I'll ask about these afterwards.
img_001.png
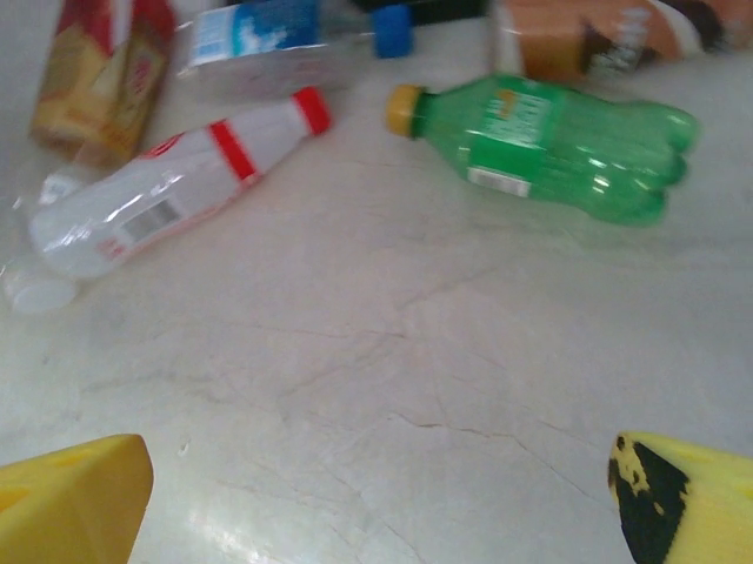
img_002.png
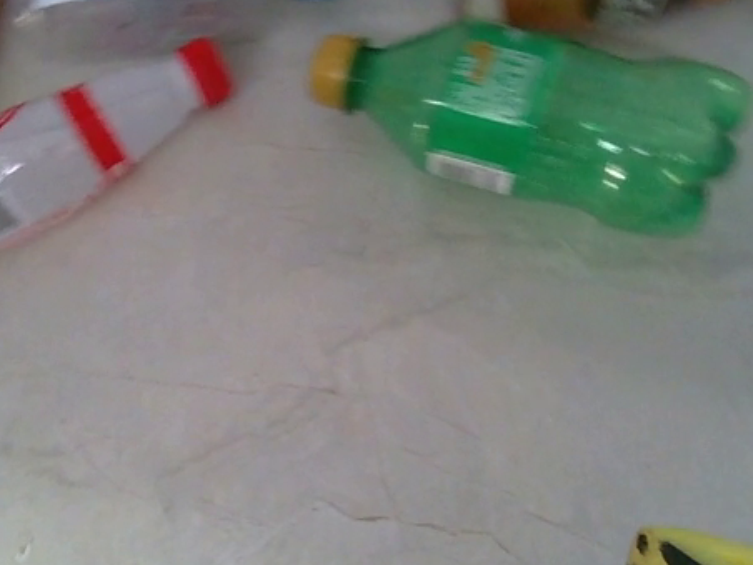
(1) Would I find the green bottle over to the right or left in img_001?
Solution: Right.
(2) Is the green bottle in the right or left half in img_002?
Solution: Right.
